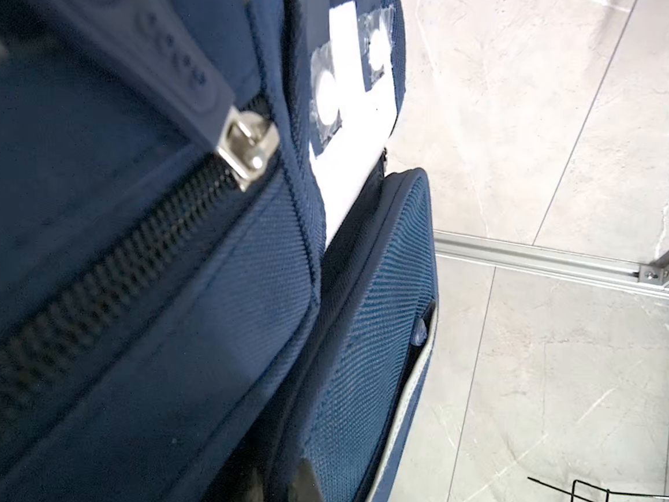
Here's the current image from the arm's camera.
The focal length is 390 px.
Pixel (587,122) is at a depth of forty-eight centimetres.
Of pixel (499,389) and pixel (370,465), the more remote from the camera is pixel (499,389).
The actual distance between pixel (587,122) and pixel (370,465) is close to forty-six centimetres.
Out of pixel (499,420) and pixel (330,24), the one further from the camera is pixel (499,420).
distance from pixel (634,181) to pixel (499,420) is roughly thirty-seven centimetres
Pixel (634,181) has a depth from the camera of fifty-four centimetres.
